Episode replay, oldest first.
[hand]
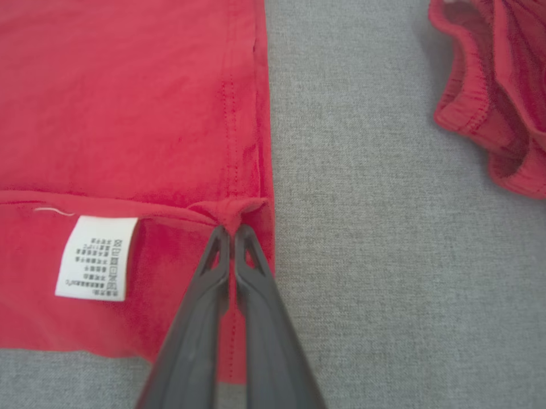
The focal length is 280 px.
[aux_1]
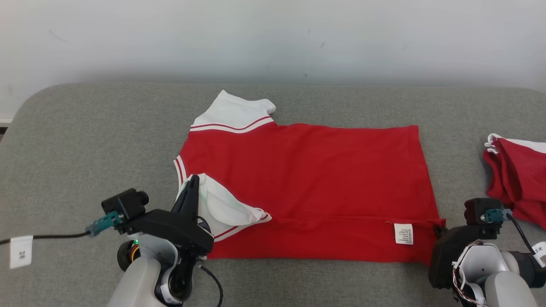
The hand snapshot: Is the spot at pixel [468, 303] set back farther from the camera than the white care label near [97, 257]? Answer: yes
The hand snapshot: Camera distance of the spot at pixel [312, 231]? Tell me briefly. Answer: It's roughly 13.6 centimeters from the lens.
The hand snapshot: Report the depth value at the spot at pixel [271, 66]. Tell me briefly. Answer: Close to 16.9 centimeters.
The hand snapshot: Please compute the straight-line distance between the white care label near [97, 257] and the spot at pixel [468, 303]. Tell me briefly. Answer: It comes to 16.6 centimeters.
